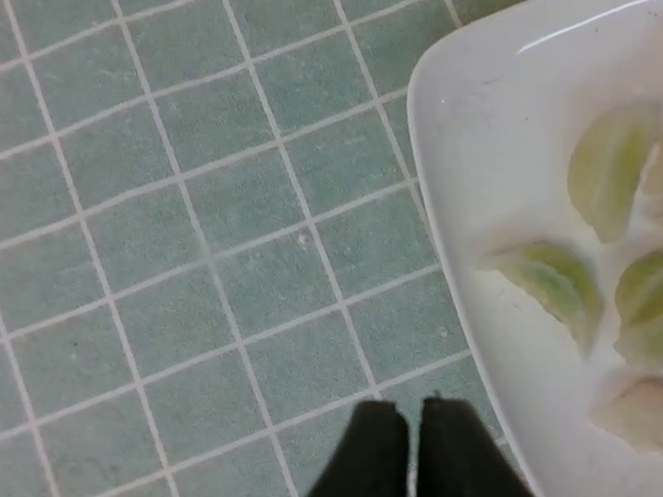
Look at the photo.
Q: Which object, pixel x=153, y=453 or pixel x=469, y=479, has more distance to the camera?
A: In terms of distance to the camera, between pixel x=153, y=453 and pixel x=469, y=479 the larger belongs to pixel x=153, y=453.
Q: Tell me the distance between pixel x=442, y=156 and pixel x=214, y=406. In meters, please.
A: The segment joining pixel x=442, y=156 and pixel x=214, y=406 has a length of 0.143 metres.
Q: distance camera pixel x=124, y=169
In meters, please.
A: The z-distance from the camera to pixel x=124, y=169 is 0.430 metres.
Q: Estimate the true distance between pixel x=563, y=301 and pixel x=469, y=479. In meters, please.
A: As the crow flies, pixel x=563, y=301 to pixel x=469, y=479 is 0.299 metres.
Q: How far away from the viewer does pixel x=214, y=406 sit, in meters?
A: Pixel x=214, y=406 appears at a camera distance of 0.410 metres.
